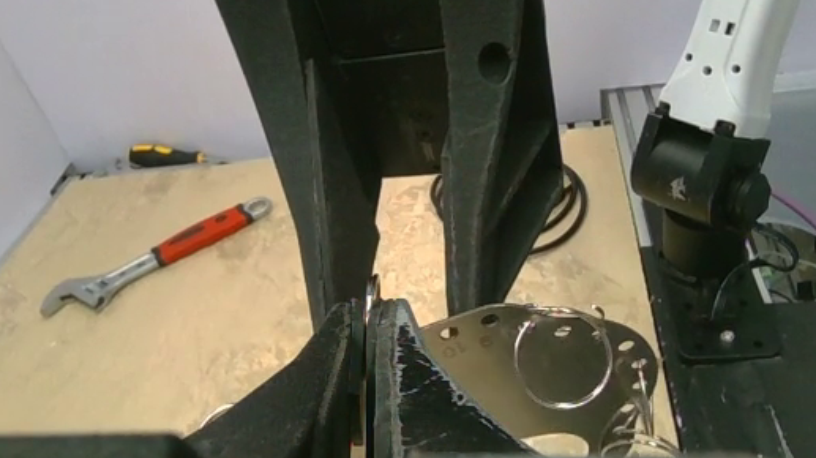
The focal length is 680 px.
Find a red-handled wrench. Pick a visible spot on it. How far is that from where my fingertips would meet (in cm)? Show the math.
Where the fingertips would meet: pixel (373, 311), depth ≈ 14.8 cm
Red-handled wrench: pixel (90, 289), depth ≈ 69.4 cm
Ahead = object depth - fingertip depth = 69.4 - 14.8 = 54.6 cm
Right of the fingertips ≈ -32.0 cm
Down from the fingertips ≈ 6.8 cm
Distance = √(ahead² + right² + down²) = √(54.6² + (-32.0)² + 6.8²) = 63.7 cm
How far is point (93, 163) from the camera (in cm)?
97.8
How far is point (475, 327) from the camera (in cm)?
15.6
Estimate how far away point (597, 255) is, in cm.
60.9
